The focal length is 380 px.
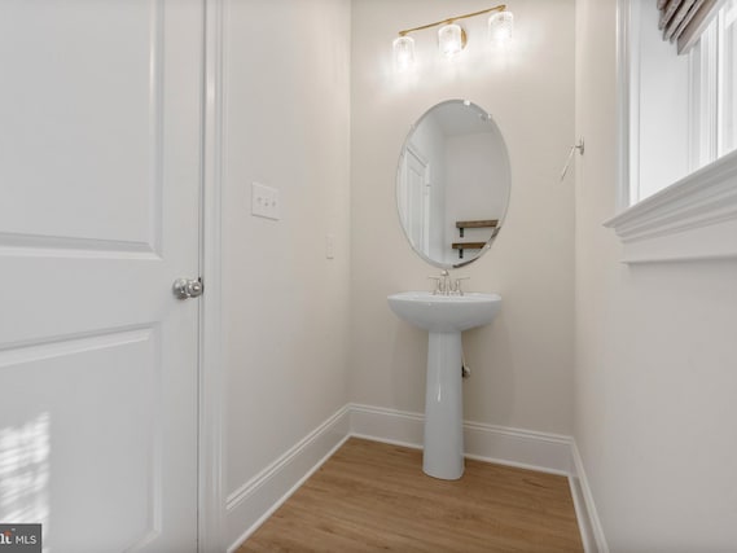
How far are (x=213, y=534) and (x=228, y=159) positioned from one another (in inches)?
46.6

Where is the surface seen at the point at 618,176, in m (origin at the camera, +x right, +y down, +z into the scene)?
(0.62, -0.25, 0.94)

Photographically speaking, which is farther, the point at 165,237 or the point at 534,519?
the point at 534,519

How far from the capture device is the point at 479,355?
196 centimetres

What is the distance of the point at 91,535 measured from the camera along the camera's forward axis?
0.87m

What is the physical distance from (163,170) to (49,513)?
83cm

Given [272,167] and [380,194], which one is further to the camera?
[380,194]

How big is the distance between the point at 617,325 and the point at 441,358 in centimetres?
88

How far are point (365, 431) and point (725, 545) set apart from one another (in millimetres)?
1839

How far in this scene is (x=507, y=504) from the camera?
154 centimetres

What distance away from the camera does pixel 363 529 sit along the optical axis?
4.51 ft

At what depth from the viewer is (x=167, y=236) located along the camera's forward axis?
105 cm

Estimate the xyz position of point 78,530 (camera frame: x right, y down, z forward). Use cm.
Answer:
(-65, 57, 85)

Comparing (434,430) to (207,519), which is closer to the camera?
(207,519)

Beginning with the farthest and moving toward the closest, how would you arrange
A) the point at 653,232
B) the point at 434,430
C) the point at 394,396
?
the point at 394,396 → the point at 434,430 → the point at 653,232

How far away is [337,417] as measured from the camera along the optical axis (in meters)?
2.04

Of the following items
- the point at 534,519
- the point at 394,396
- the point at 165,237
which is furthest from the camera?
the point at 394,396

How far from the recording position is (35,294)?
0.77 meters

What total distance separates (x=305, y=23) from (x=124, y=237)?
1350 mm

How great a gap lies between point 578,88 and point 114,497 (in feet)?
7.20

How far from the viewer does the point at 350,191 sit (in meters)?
2.22

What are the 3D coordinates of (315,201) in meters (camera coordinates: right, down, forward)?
(-0.26, -0.36, 1.83)

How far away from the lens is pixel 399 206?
6.88 ft
